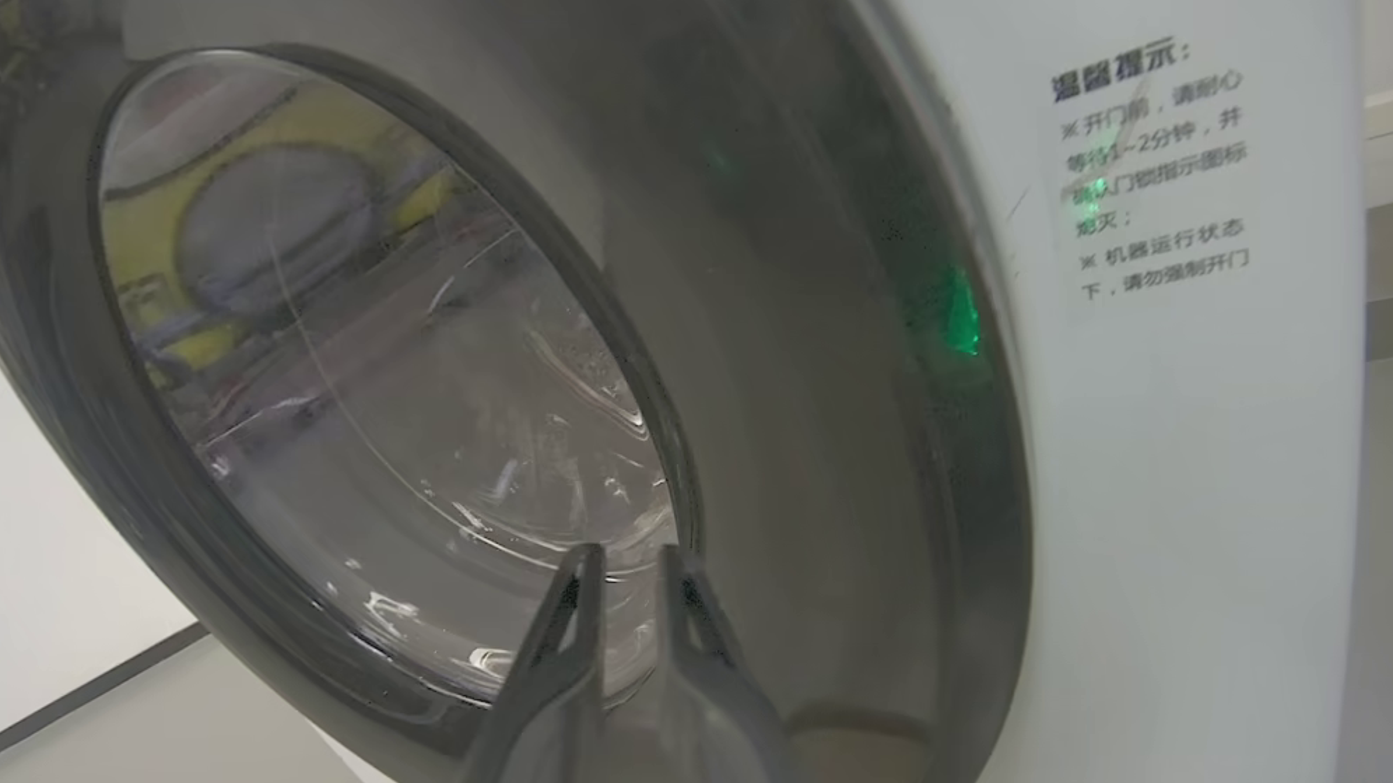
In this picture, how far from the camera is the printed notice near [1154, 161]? 10.9 centimetres.
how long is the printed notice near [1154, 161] 4.0 centimetres.
